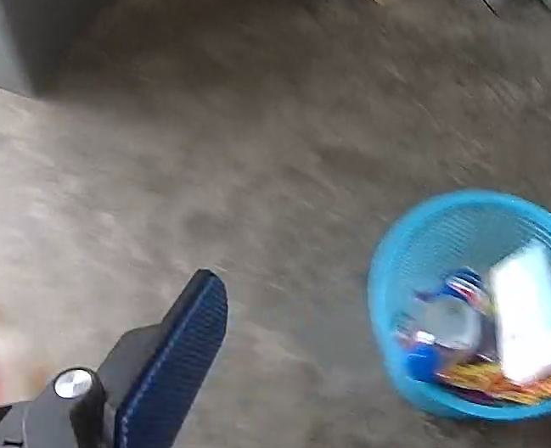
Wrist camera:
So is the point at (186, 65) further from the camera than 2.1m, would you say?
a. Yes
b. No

b

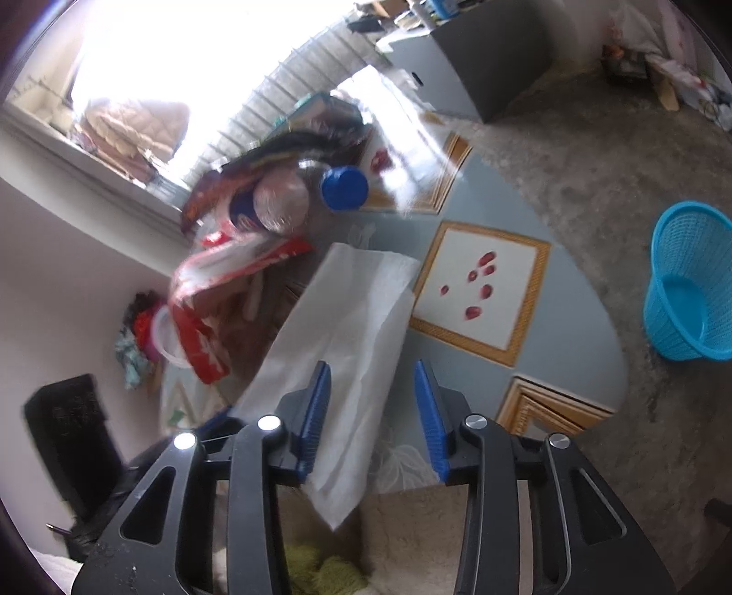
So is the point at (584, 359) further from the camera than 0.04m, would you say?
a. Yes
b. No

a

